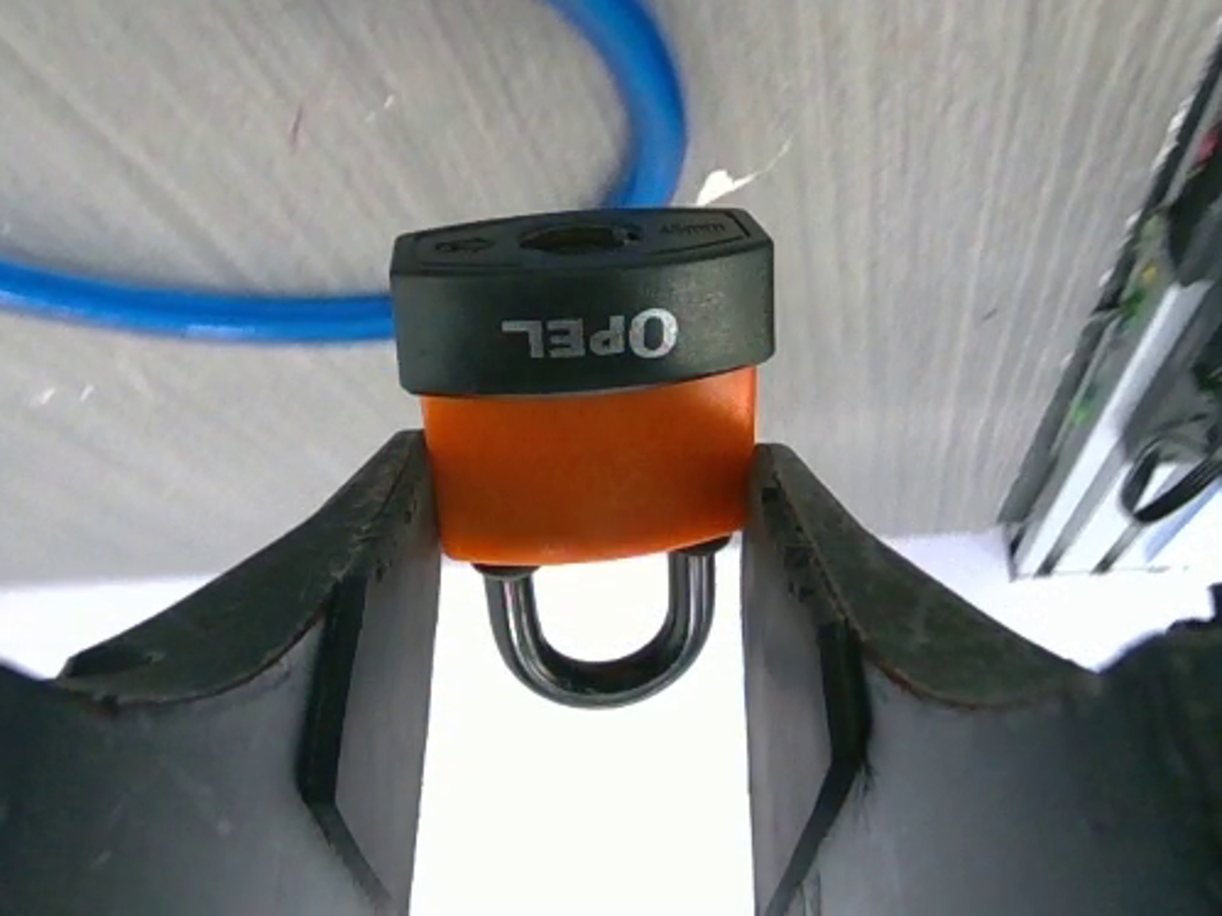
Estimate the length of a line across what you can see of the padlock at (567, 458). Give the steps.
Physical size ≈ 4.0 cm
Edge pixels: (432, 463), (750, 453)
Apparent size = sqrt((750 - 432)^2 + (463 - 453)^2) = 318 px
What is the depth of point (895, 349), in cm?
32.5
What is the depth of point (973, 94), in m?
0.215
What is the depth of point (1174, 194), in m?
0.255
